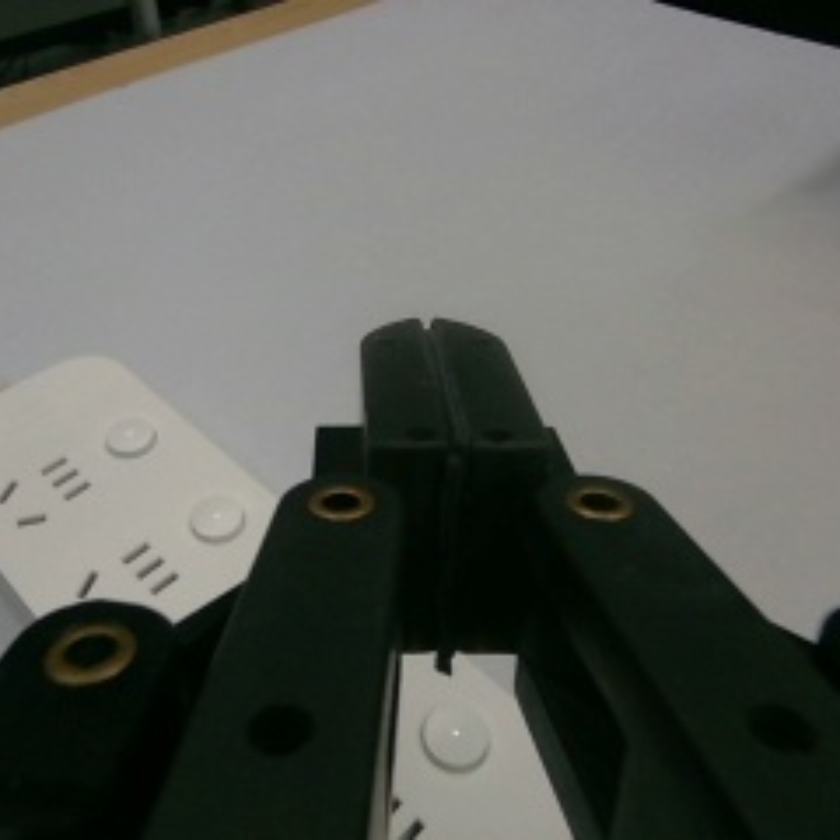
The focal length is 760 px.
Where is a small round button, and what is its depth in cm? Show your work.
Location: (453, 729)
Edges: (456, 705), (456, 771)
Apparent span = 771 - 705 = 66 px
Physical span ≈ 1.4 cm
Distance from the camera = focal length × physical span / apparent span = 760 × 1.4 / 66 = 16.1 cm
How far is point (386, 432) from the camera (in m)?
0.09
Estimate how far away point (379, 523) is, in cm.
7.5
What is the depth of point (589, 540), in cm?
7.2
